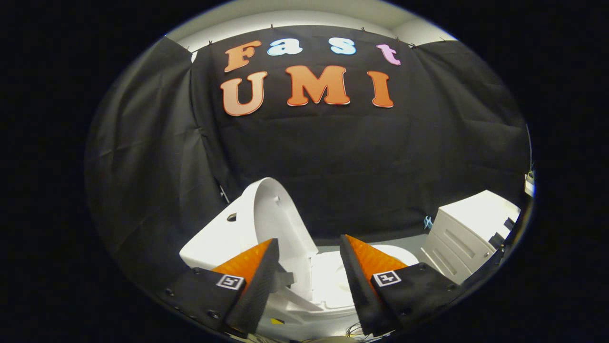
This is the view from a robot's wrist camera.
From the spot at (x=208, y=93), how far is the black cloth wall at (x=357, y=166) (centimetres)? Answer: 122.5 cm
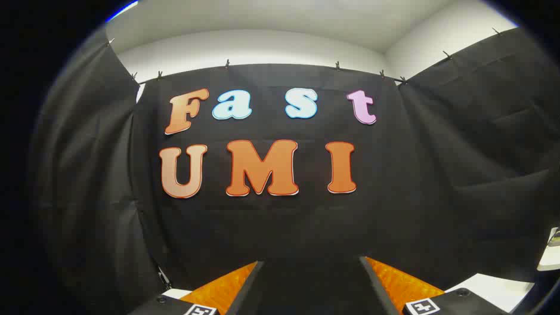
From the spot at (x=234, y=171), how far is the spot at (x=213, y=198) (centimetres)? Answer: 19.9 cm
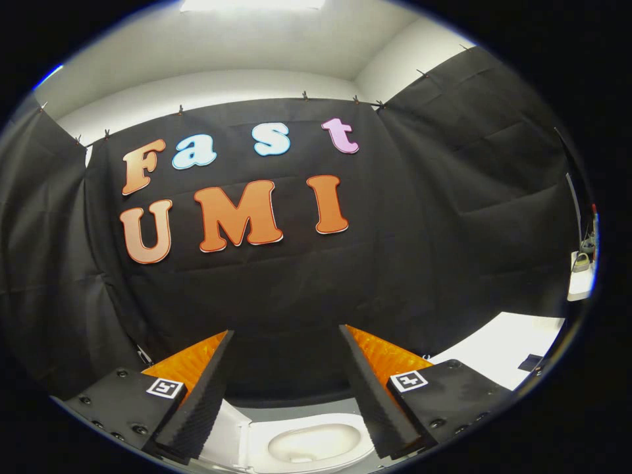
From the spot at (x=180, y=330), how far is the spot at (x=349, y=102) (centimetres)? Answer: 210.2 cm
